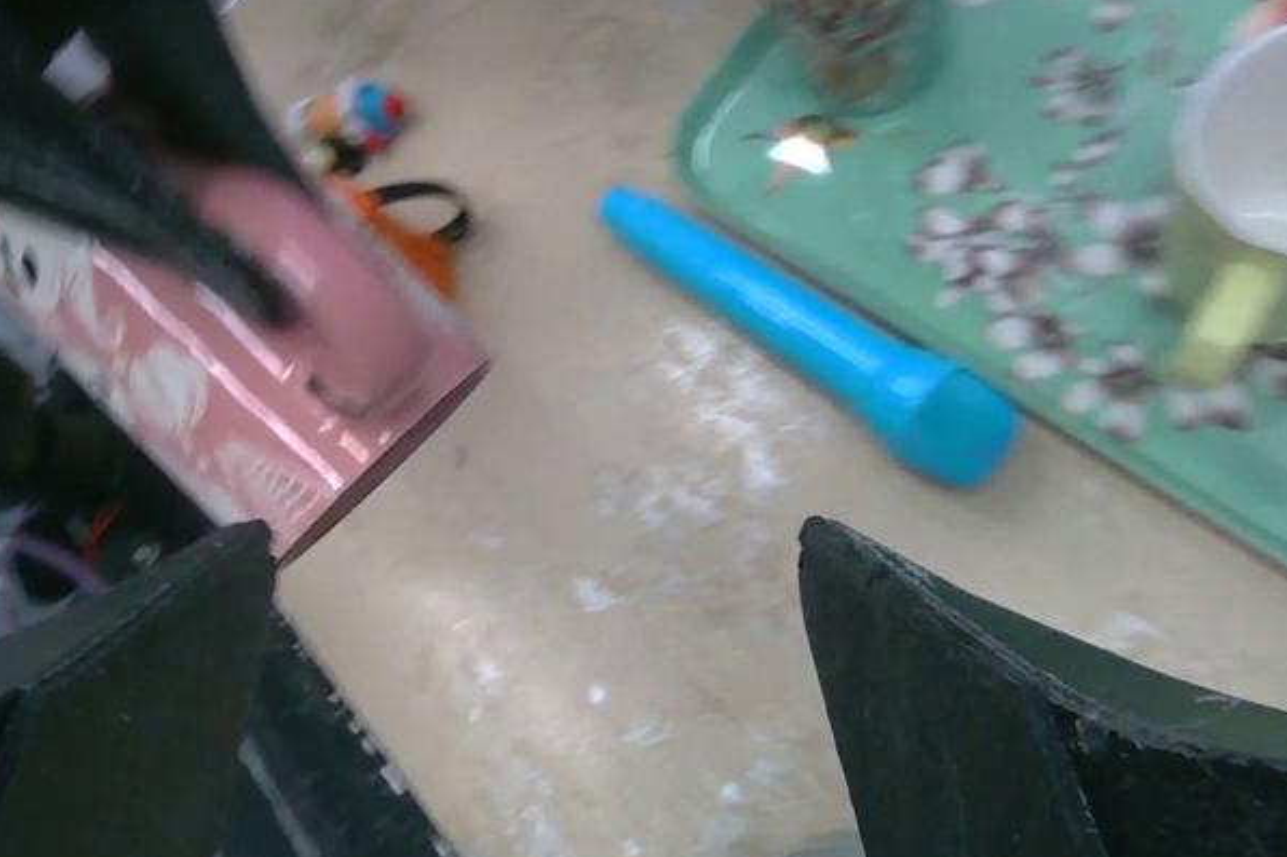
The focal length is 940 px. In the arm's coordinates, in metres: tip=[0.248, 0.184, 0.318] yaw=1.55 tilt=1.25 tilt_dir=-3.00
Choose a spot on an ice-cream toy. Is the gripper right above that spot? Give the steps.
Ice-cream toy: at (940, 417)
Going straight down, the gripper lands at: (846, 725)
Error right in the picture ≈ 0.059 m
Error up in the picture ≈ 0.112 m
Picture right, in the arm's axes = (cos(yaw), sin(yaw)) = (cos(1.55), sin(1.55)) = (0.021, 1.000)
Picture up, in the arm's axes = (-sin(yaw), cos(yaw)) = (-1.000, 0.021)
Move = error right · picture right + error up · picture up = 0.059 · (0.021, 1.000) + 0.112 · (-1.000, 0.021) = (-0.111, 0.061) m
New position = tip + move = (0.248, 0.184) + (-0.111, 0.061) = (0.137, 0.245) m
Distance to move = √((-0.111)² + 0.061²) = 0.127 m
Lined up (within 0.02 m)? 0.127 ≥ 0.02, so no
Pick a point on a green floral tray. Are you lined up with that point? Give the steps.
Green floral tray: at (972, 223)
Going straight down, the gripper lands at: (846, 725)
Error right in the picture ≈ 0.087 m
Error up in the picture ≈ 0.216 m
Picture right, in the arm's axes = (cos(yaw), sin(yaw)) = (cos(1.55), sin(1.55)) = (0.021, 1.000)
Picture up, in the arm's axes = (-sin(yaw), cos(yaw)) = (-1.000, 0.021)
Move = error right · picture right + error up · picture up = 0.087 · (0.021, 1.000) + 0.216 · (-1.000, 0.021) = (-0.214, 0.092) m
New position = tip + move = (0.248, 0.184) + (-0.214, 0.092) = (0.034, 0.276) m
Distance to move = √((-0.214)² + 0.092²) = 0.233 m
Lined up (within 0.02 m)? 0.233 ≥ 0.02, so no
